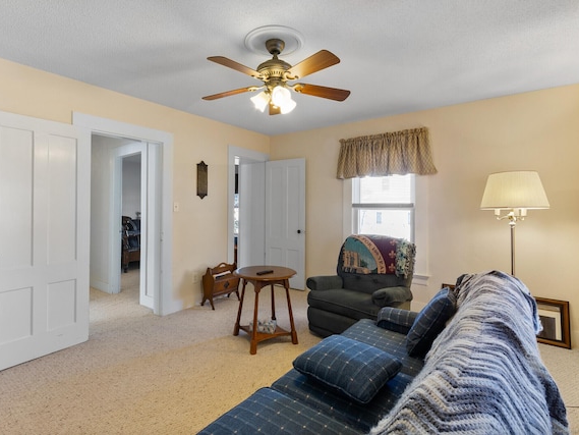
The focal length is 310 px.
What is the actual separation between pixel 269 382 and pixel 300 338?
0.80 metres

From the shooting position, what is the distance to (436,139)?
3.69 meters

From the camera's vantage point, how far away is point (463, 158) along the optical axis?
3518 mm

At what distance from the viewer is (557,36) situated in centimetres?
217

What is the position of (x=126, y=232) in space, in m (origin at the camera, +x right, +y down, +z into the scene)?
(-3.35, 0.31, 6.24)

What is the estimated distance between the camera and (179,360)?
256 cm

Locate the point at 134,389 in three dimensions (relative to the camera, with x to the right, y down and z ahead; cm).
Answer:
(-108, 120, 213)

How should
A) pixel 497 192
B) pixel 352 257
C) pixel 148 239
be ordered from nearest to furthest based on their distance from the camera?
pixel 497 192 → pixel 352 257 → pixel 148 239

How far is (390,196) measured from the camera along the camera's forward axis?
4.10 meters

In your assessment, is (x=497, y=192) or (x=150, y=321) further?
(x=150, y=321)

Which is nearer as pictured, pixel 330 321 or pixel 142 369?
pixel 142 369

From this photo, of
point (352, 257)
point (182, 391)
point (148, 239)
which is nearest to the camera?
point (182, 391)

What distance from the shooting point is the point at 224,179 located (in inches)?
171

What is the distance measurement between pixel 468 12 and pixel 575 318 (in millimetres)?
2908

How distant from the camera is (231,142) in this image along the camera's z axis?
4455 millimetres

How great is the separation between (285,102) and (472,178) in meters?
2.45

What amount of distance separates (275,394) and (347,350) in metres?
0.40

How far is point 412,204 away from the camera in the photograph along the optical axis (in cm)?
391

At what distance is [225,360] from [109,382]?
86cm

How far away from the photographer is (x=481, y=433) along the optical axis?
605 mm

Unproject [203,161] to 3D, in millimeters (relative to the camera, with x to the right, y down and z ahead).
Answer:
(-1151, -742, 4063)

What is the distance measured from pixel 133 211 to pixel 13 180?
196 inches

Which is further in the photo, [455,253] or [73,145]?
[455,253]
